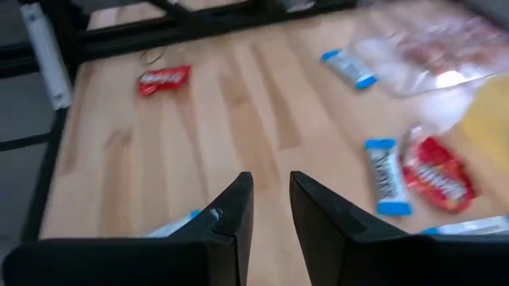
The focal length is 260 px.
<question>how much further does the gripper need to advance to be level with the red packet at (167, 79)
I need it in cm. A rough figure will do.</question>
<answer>32 centimeters ahead.</answer>
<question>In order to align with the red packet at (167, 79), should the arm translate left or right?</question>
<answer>My answer: left.</answer>
